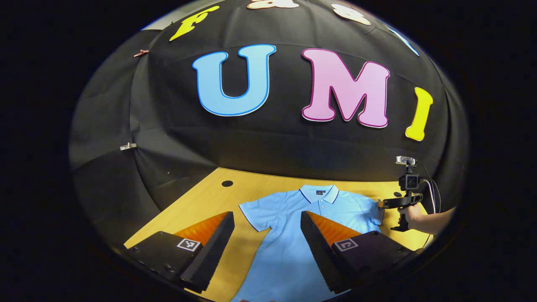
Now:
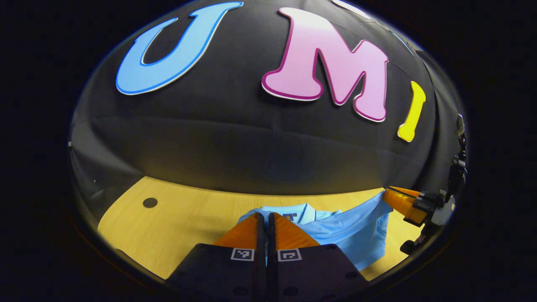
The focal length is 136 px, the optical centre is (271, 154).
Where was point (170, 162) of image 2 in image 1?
[246, 155]
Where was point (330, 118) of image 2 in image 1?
[343, 129]
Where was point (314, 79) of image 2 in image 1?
[329, 108]
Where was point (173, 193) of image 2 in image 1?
[242, 177]
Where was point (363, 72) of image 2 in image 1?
[364, 94]
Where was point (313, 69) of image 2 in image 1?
[329, 101]
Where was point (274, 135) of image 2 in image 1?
[310, 140]
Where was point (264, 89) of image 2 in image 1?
[303, 117]
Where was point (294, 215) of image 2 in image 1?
[324, 192]
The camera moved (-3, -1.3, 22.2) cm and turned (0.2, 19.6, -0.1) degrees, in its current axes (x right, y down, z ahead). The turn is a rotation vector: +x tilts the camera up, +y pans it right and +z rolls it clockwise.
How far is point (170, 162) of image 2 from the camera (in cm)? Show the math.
Match in image 1: (246, 155)
Lens distortion: too large to triangulate
Depth by eye ≈ 27.6 cm
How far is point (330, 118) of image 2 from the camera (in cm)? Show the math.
Match in image 1: (343, 129)
Lens distortion: too large to triangulate
Depth by eye ≈ 25.6 cm
